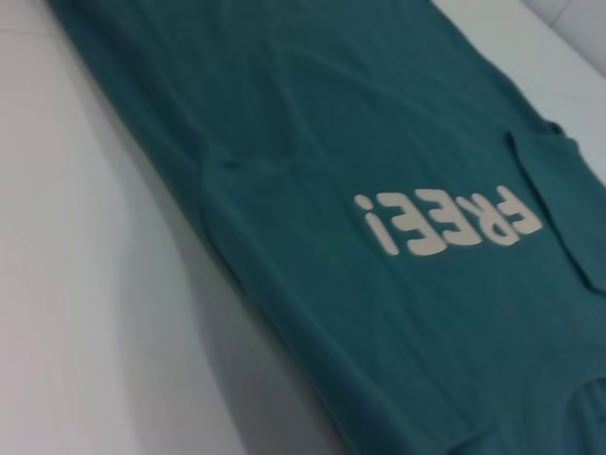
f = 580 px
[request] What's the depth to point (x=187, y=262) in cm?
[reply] 28
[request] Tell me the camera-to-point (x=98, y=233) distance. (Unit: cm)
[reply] 27
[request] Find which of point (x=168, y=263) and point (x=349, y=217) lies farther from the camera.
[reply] point (x=349, y=217)
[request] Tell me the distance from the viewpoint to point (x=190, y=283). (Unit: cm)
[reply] 28
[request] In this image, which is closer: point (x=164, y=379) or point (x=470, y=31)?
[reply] point (x=164, y=379)
